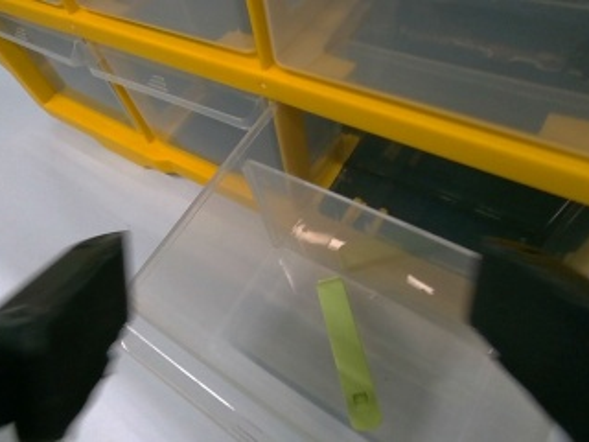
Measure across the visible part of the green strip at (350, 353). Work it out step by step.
Physical span ≈ 1.3 cm
Edge pixels: (334, 358), (364, 350)
Span in pixels = √((364 − 334)² + (358 − 350)²) = 31 px
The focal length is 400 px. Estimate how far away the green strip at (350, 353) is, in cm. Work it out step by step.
Depth = focal length × physical span / span in pixels = 400 × 1.3 / 31 = 16.8 cm
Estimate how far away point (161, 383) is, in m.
0.216
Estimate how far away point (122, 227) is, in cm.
27.7
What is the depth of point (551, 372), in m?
0.069
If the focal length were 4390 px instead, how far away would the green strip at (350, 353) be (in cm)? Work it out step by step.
Depth = focal length × physical span / span in pixels = 4390 × 1.3 / 31 = 184.1 cm
